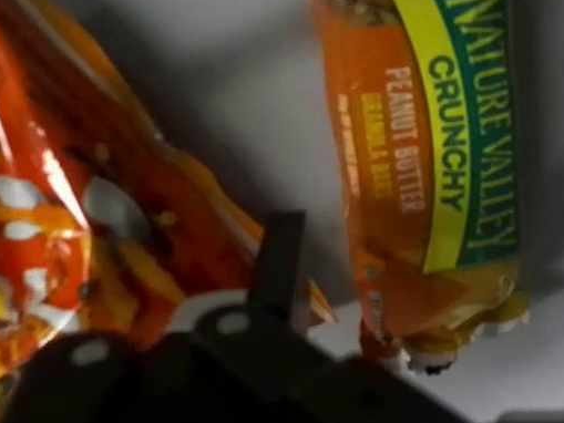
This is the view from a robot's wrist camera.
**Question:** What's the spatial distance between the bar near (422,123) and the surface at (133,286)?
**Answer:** 70 millimetres

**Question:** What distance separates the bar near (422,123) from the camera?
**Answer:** 174 millimetres

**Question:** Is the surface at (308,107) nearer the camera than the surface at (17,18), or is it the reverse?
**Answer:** The surface at (17,18)

